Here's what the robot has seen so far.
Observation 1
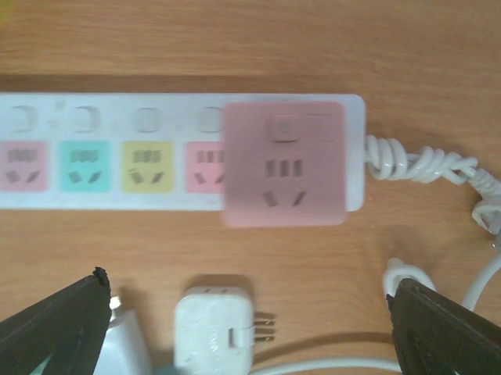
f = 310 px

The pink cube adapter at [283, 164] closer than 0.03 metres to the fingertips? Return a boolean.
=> false
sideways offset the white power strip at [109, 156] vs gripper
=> left: 0.093 metres
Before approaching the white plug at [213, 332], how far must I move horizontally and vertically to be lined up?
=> left: 0.026 metres; down: 0.119 metres
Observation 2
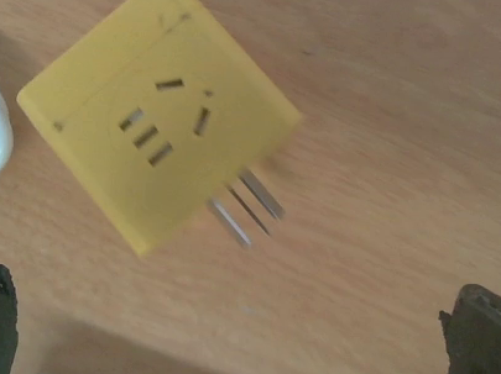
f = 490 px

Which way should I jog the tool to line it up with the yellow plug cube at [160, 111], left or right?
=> left
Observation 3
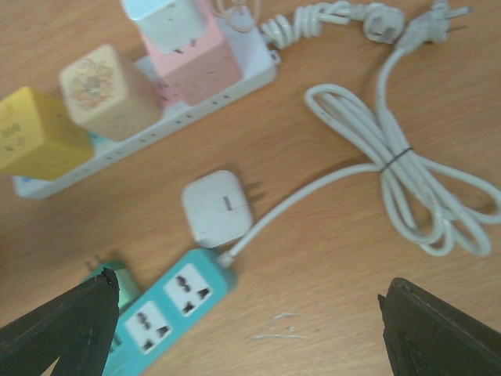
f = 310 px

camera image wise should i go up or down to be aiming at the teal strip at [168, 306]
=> down
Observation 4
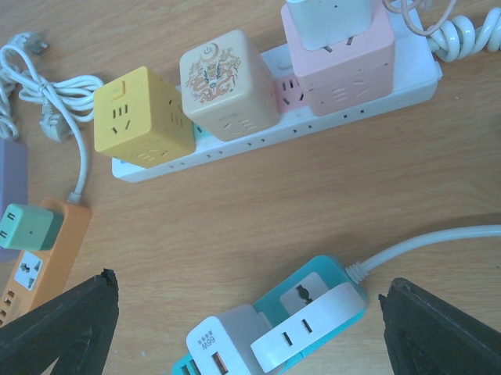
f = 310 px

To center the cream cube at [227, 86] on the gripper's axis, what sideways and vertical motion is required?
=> left: 0.016 metres; up: 0.042 metres
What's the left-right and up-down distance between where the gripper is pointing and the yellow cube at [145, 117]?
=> left: 0.079 metres; up: 0.018 metres
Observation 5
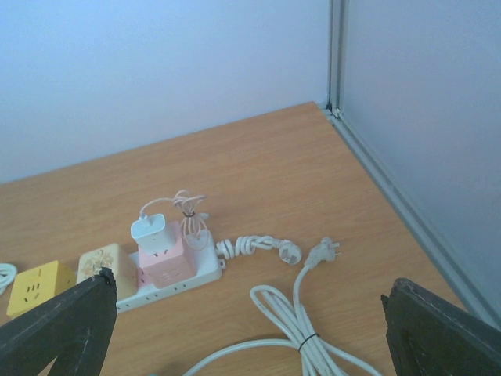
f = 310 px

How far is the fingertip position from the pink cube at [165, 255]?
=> 0.318 metres
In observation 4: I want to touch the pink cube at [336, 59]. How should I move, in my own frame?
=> right: 0.050 metres; up: 0.061 metres; forward: 0.124 metres
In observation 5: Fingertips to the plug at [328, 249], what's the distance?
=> 0.355 metres
